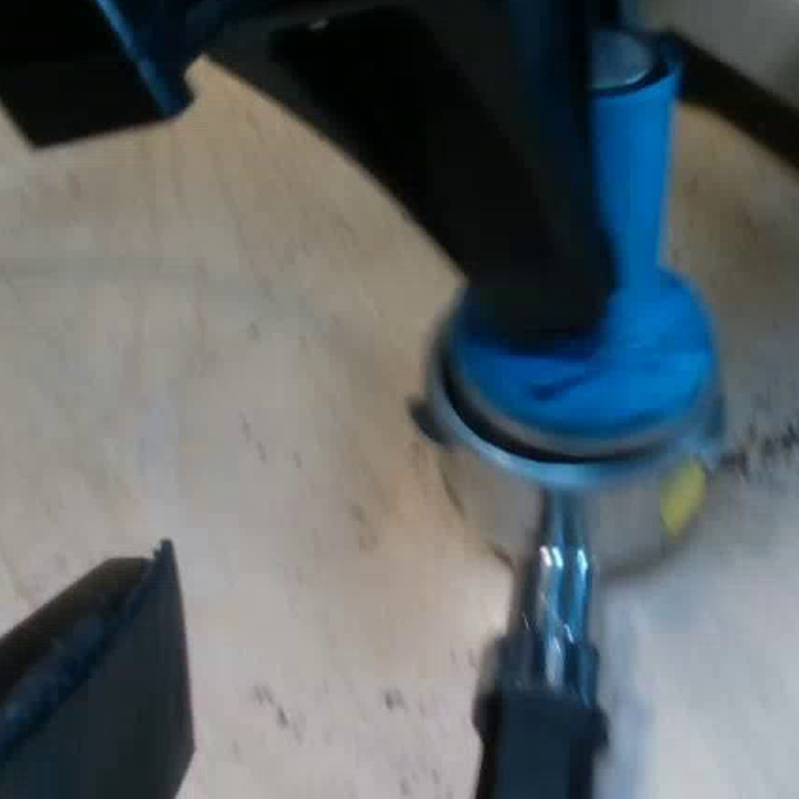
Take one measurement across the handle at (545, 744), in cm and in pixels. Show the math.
True span ≈ 2.1 cm
Opposite edges: (484, 744), (604, 744)
Span in pixels = 604 − 484 = 120 px
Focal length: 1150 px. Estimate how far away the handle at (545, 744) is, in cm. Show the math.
Distance = focal length × true span ÷ span in pixels = 1150 × 2.1 ÷ 120 = 20.1 cm
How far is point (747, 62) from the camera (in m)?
0.299
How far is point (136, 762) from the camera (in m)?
0.091
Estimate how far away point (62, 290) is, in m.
0.297
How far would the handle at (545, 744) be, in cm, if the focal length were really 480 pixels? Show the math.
Distance = focal length × true span ÷ span in pixels = 480 × 2.1 ÷ 120 = 8.4 cm
